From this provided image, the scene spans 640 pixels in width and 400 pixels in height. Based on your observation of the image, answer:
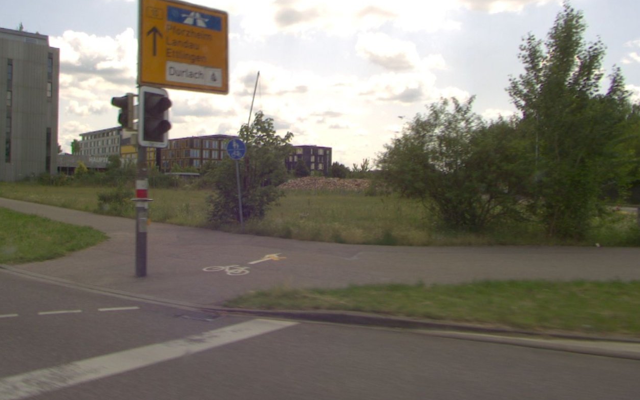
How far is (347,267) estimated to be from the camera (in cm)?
1006

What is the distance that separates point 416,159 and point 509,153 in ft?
7.90

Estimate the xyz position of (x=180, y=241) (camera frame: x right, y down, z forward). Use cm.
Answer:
(-356, 104, 1260)

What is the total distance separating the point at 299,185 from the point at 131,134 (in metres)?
63.9

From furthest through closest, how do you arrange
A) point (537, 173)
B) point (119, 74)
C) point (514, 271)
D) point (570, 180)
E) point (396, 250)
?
point (570, 180)
point (537, 173)
point (396, 250)
point (514, 271)
point (119, 74)

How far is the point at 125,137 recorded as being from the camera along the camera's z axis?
921 cm

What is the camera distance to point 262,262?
10092mm

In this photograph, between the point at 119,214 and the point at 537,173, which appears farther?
the point at 119,214

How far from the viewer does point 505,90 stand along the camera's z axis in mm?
15663

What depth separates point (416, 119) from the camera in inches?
564

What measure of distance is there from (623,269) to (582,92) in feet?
19.3

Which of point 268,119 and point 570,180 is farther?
point 268,119

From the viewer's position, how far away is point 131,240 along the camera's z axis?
12.7 metres

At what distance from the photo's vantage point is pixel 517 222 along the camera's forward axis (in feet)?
51.6

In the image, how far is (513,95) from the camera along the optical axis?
1541 centimetres

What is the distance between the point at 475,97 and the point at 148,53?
10.5 m

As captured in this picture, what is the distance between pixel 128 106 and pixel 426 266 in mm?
6457

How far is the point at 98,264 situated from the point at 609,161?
46.3 ft

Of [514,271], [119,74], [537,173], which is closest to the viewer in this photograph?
[119,74]

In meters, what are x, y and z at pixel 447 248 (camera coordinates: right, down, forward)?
(3.11, 1.14, 13.00)

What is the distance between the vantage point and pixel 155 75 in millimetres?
8209

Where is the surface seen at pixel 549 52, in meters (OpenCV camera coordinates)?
(6.63, -4.16, 15.39)

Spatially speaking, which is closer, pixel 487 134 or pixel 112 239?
pixel 112 239
